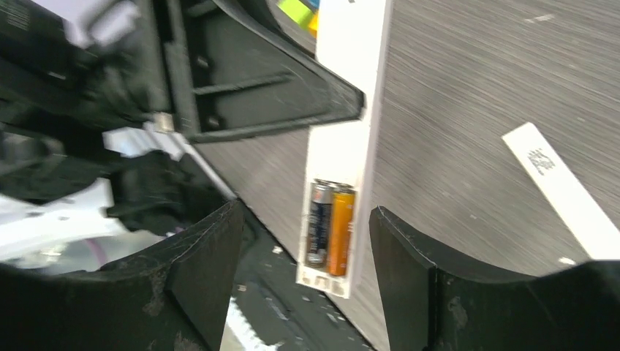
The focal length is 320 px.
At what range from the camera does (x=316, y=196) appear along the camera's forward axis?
0.522 ft

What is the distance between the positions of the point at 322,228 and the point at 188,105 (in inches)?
3.50

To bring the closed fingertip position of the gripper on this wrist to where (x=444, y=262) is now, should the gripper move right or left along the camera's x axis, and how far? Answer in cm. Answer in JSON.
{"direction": "right", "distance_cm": 3.7}

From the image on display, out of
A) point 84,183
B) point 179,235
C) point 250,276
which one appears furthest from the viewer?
point 250,276

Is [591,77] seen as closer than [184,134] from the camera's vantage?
No

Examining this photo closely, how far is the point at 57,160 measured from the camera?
215 mm

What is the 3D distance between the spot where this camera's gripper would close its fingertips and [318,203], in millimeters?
11

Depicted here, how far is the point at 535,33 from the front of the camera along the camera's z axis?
0.32 m

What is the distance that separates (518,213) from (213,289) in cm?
30.2

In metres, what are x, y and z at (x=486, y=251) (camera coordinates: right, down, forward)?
(0.171, 0.074, 0.308)

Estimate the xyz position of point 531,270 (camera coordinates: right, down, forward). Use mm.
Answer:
(203, 87, 289)

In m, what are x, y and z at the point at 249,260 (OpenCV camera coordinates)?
(-0.083, 0.112, 0.423)

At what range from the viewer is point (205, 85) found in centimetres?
15.7

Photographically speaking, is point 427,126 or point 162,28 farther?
point 427,126

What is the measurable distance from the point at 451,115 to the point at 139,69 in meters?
0.30

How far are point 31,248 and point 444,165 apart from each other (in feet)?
1.44

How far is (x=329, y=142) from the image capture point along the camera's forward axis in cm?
15.3

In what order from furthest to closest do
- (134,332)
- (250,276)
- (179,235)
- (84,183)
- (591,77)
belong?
(250,276), (591,77), (84,183), (179,235), (134,332)

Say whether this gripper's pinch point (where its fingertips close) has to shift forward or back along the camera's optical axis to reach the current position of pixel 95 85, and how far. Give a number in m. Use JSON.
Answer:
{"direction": "forward", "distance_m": 0.044}

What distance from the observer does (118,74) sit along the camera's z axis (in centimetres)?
18.3

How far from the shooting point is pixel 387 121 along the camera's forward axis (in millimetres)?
375

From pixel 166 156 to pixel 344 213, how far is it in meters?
0.31

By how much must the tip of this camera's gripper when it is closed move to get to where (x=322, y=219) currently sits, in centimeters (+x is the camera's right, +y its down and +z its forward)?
(0.8, 0.5, 1.0)

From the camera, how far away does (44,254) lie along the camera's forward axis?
2.054 feet

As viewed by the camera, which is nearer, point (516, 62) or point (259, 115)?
point (259, 115)

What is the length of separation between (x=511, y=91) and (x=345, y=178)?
0.27 m

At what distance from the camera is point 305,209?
165 millimetres
